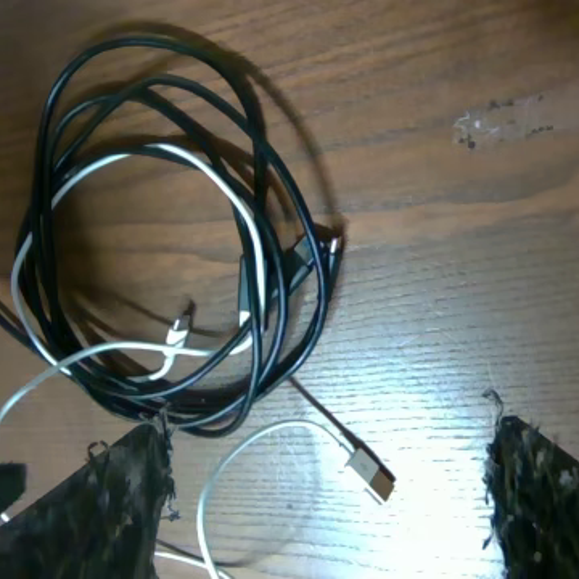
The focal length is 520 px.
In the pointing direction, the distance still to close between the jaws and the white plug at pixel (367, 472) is 127 millimetres.
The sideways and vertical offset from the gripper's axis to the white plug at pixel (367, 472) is 24 millimetres right and 121 millimetres down.
